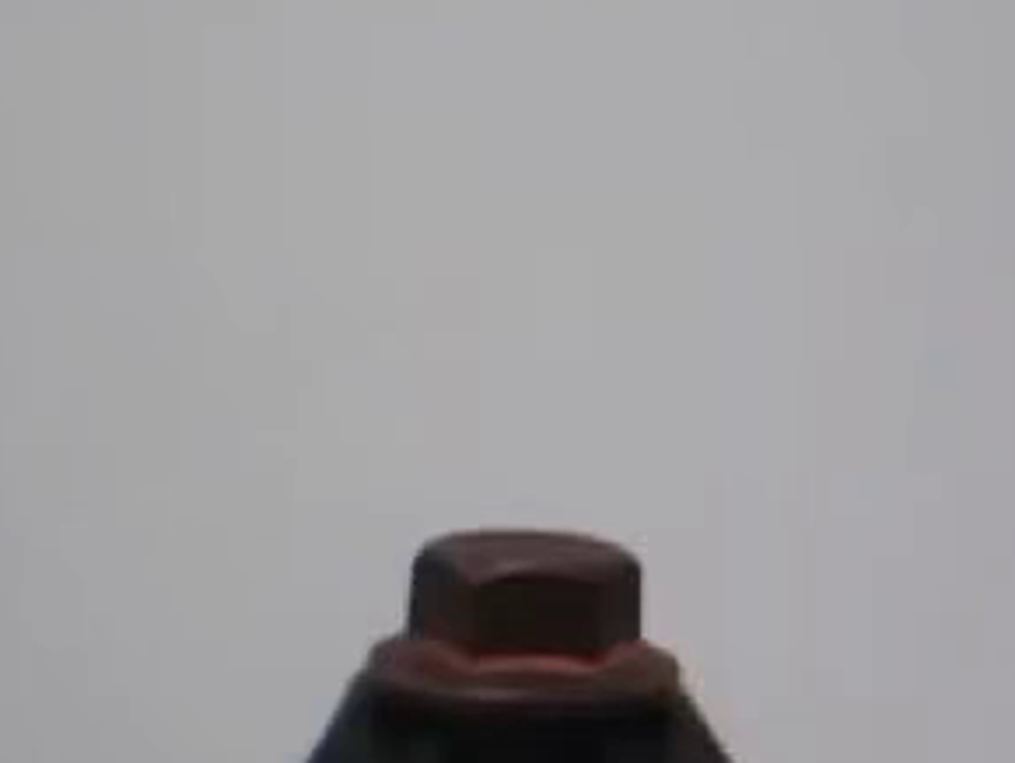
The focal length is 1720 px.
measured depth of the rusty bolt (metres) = 0.104
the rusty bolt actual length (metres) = 0.015
